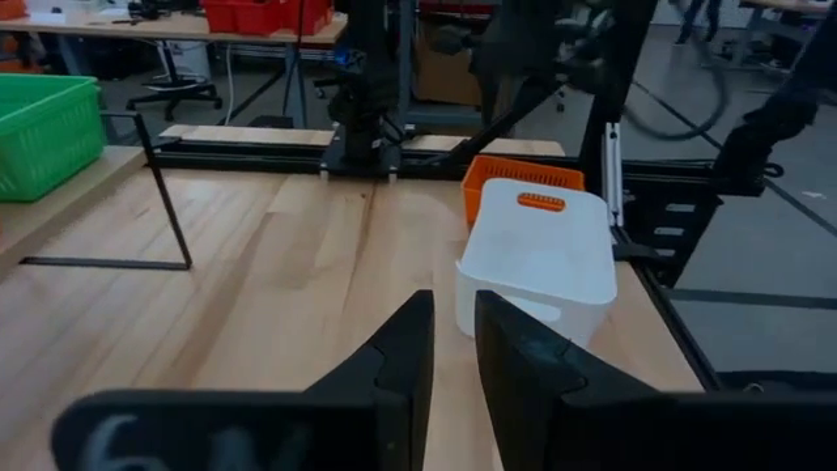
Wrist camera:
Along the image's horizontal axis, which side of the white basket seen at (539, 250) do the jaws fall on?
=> left
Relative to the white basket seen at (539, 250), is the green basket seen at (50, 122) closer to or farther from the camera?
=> closer
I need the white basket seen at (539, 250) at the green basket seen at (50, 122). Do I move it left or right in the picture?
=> left
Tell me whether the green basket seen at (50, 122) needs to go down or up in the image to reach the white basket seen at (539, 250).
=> down
